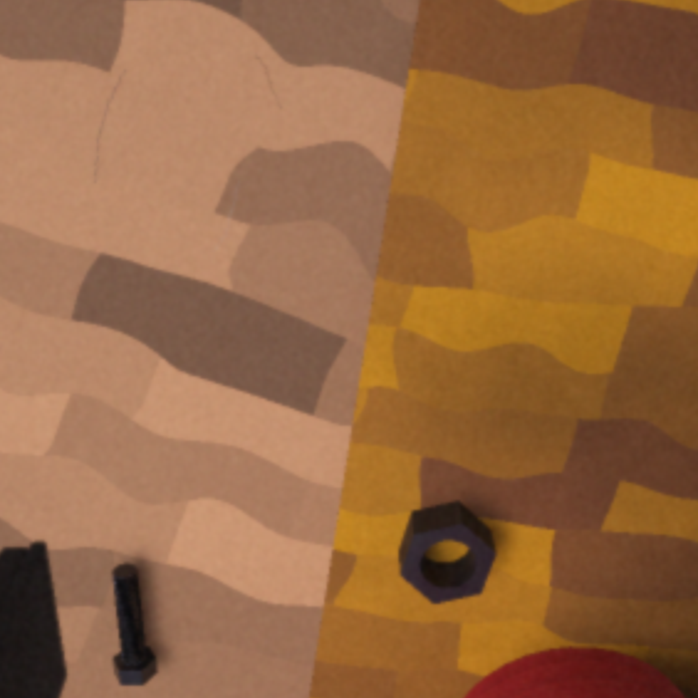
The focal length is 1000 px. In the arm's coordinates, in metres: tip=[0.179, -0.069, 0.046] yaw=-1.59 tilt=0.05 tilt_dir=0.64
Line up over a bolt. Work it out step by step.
Bolt: at (132, 629)
Spot straight below the gripper: (396, 269)
Error right in the picture: about -0.062 m
Error up in the picture: about -0.087 m
Picture right, in the arm's axes = (cos(yaw), sin(yaw)) = (cos(-1.59), sin(-1.59)) = (-0.019, -1.000)
Picture up, in the arm's axes = (-sin(yaw), cos(yaw)) = (1.000, -0.019)
Move = error right * picture right + error up * picture up = -0.062 * (-0.019, -1.000) + (-0.087) * (1.000, -0.019) = (-0.086, 0.064) m
Target = tip + move = (0.179, -0.069) + (-0.086, 0.064) = (0.093, -0.005) m
Length of the move = sqrt((-0.086)^2 + 0.064^2) = 0.107 m
Already lined up (within 0.02 m)? 0.107 >= 0.02, so no
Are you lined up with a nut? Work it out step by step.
Nut: at (446, 573)
Spot straight below the gripper: (396, 269)
Error right in the picture: about 0.012 m
Error up in the picture: about -0.072 m
Picture right, in the arm's axes = (cos(yaw), sin(yaw)) = (cos(-1.59), sin(-1.59)) = (-0.019, -1.000)
Picture up, in the arm's axes = (-sin(yaw), cos(yaw)) = (1.000, -0.019)
Move = error right * picture right + error up * picture up = 0.012 * (-0.019, -1.000) + (-0.072) * (1.000, -0.019) = (-0.072, -0.011) m
Target = tip + move = (0.179, -0.069) + (-0.072, -0.011) = (0.107, -0.080) m
Length of the move = sqrt((-0.072)^2 + (-0.011)^2) = 0.073 m
Lined up (within 0.02 m)? 0.073 >= 0.02, so no
